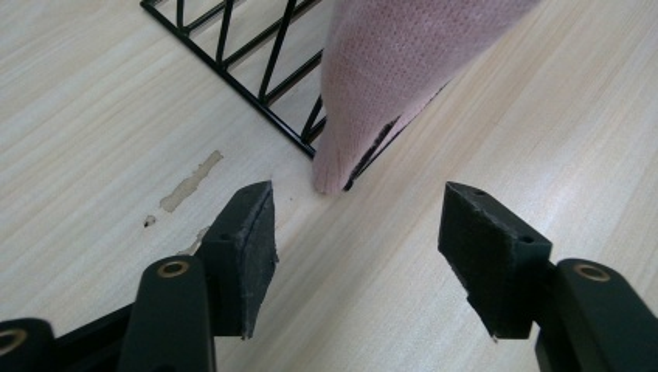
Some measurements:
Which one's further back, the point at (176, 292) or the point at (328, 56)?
The point at (328, 56), it's more distant.
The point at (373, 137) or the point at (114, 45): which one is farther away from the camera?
The point at (114, 45) is the farther one.
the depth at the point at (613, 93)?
Its depth is about 8.3 in.
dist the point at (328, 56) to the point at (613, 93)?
About 8.3 in.
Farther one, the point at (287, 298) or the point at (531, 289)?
The farther one is the point at (287, 298).
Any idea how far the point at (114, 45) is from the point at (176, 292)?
7.3 in
